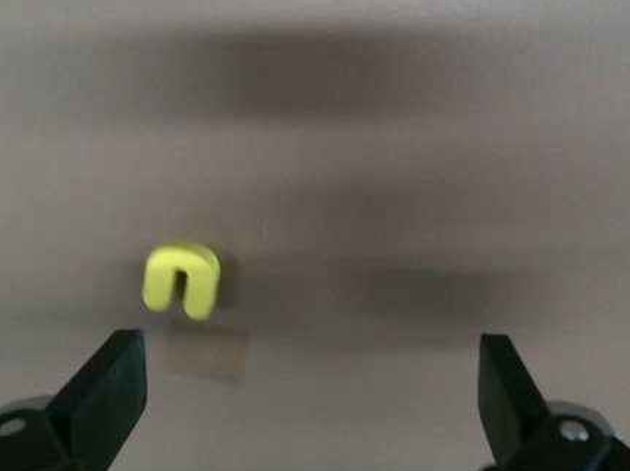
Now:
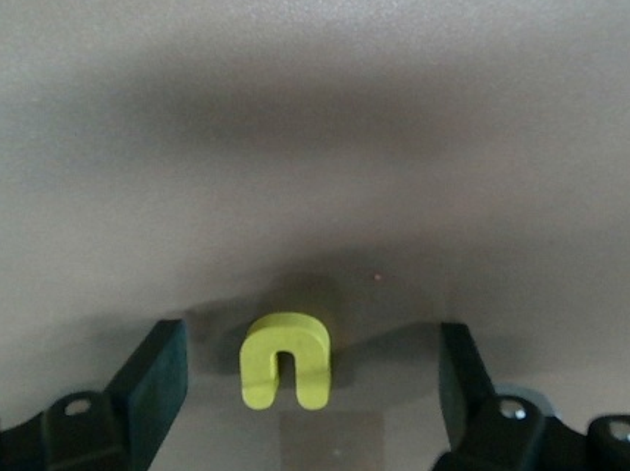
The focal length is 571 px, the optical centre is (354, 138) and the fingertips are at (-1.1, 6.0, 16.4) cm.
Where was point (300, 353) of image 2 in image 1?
[193, 275]
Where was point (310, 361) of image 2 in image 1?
[200, 283]
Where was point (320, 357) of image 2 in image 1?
[209, 281]
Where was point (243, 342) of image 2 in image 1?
[150, 256]
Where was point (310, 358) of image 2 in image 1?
[201, 280]
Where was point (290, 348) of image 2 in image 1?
[186, 269]
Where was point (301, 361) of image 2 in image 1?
[193, 281]
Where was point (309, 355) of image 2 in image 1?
[200, 278]
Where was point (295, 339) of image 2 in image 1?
[192, 264]
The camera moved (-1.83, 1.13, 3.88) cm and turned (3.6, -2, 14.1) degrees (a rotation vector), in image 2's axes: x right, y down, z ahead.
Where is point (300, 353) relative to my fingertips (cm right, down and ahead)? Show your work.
Same point in image 1: (193, 275)
Lens distortion: small
With the camera's turn undone = (193, 275) rotated by (-3.6, 2, -14.1) degrees = (254, 345)
Shift in x = 254 - 300 = -46 px
Pixels from centre = 254 - 354 = -100 px
Depth = (focal length * move right - pixels from centre * move ahead) / shift = (571 * (-1.83) - (-100) * 3.88) / (-46) = (-1044.93 - (-388)) / (-46) = -656.93 / (-46) = 14.3 cm
Right of the camera = (x - centre x) * depth / focal length = (300 - 354) * 14.3 / 571 = -1.4 cm
Down from the camera = (y - centre y) * depth / focal length = (353 - 138) * 14.3 / 571 = 5.4 cm
Offset = (right, down, depth) - fingertips = (-1.4, 5.4, 14.3) - (-1.1, 6.0, 16.4) = (-0.3, -0.6, -2.1) cm
Between the fingers? yes
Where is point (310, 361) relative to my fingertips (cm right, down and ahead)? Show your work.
Same point in image 1: (200, 283)
Lens distortion: small
With the camera's turn undone = (200, 283) rotated by (-3.6, 2, -14.1) degrees = (263, 352)
Shift in x = 263 - 310 = -47 px
Pixels from centre = 263 - 354 = -91 px
Depth = (focal length * move right - pixels from centre * move ahead) / shift = (571 * (-1.83) - (-91) * 3.88) / (-47) = (-1044.93 - (-353.08)) / (-47) = -691.85 / (-47) = 14.7 cm
Right of the camera = (x - centre x) * depth / focal length = (310 - 354) * 14.7 / 571 = -1.1 cm
Down from the camera = (y - centre y) * depth / focal length = (361 - 138) * 14.7 / 571 = 5.7 cm
Offset = (right, down, depth) - fingertips = (-1.1, 5.7, 14.7) - (-1.1, 6.0, 16.4) = (0.0, -0.3, -1.7) cm
Between the fingers? yes
